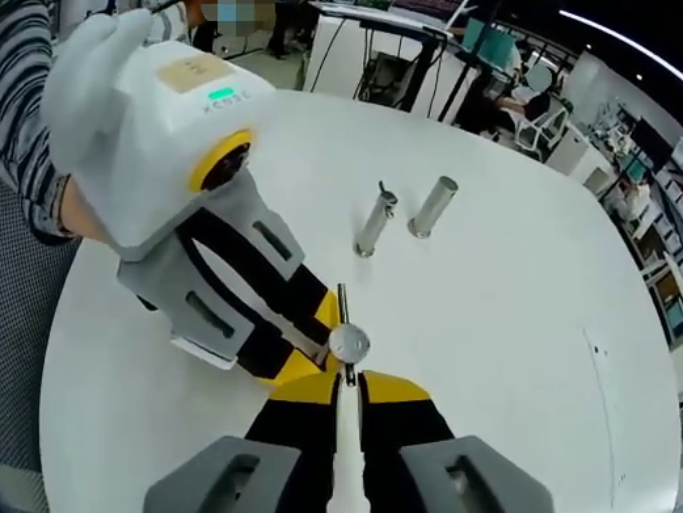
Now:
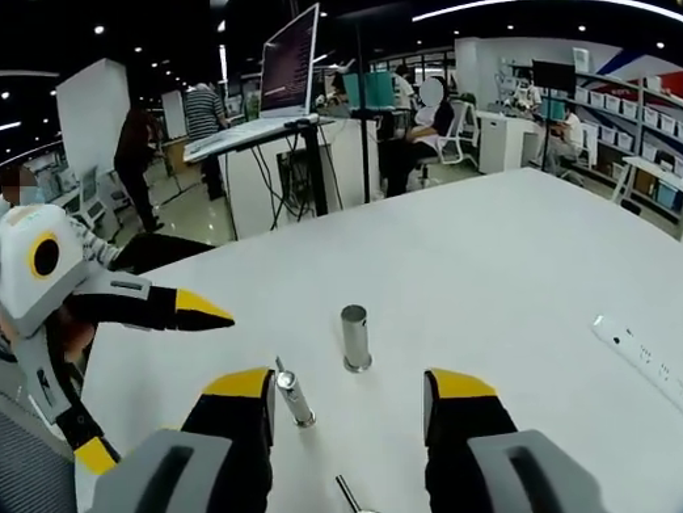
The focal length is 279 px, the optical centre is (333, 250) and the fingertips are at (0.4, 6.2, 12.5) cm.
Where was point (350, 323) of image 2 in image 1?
[444, 188]
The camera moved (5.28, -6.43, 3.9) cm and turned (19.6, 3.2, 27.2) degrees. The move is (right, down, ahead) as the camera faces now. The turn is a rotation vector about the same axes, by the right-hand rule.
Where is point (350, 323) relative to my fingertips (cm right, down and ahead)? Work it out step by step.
Match in image 1: (444, 188)
Lens distortion: too large to triangulate
Estimated depth ≈ 19.8 cm
Right of the camera ≈ 1.2 cm
Down from the camera ≈ 5.4 cm
From the fingertips = (right, down, depth) − fingertips = (1.2, 5.4, 19.8) − (0.4, 6.2, 12.5) = (0.8, -0.8, 7.3) cm
Would the fingertips close on that exact spot? no
